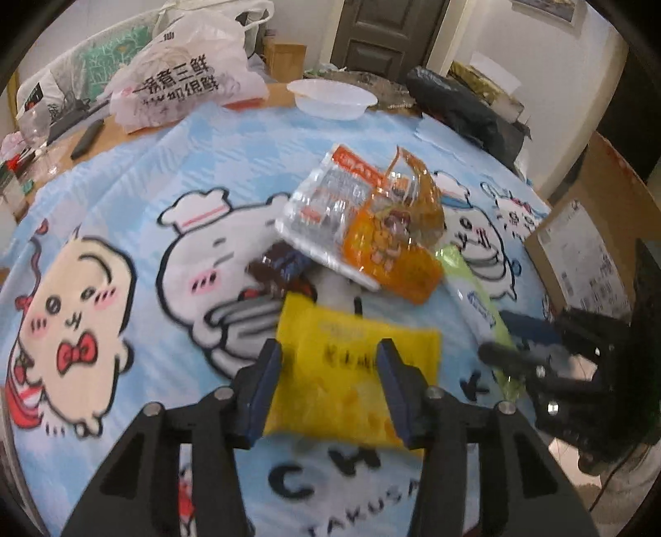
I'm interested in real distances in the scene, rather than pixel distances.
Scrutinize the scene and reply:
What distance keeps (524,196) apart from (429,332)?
374 millimetres

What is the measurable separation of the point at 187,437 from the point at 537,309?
0.958 feet

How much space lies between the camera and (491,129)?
309 millimetres

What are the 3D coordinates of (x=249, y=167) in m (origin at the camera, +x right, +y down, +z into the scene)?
(-0.078, -0.110, 0.221)

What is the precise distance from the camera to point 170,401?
0.347 ft

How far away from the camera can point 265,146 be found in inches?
9.73

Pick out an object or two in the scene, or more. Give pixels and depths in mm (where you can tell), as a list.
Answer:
- clear orange-labelled pack (331, 207)
- yellow snack packet (351, 372): 117 mm
- dark small packet (281, 264): 151 mm
- stick (475, 289): 168 mm

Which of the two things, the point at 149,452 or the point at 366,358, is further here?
the point at 366,358

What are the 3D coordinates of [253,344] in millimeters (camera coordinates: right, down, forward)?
(-43, 37, 135)

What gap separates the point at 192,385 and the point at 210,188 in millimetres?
164

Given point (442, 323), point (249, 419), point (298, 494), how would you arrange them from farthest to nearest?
1. point (442, 323)
2. point (298, 494)
3. point (249, 419)

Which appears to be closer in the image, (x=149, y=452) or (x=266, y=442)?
(x=149, y=452)

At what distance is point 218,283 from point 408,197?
15.3 centimetres

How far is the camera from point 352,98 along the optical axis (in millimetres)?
339

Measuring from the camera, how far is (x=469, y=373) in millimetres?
146

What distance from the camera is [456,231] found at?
22.4 cm

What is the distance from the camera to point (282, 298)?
154mm

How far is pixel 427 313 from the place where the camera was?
0.167m
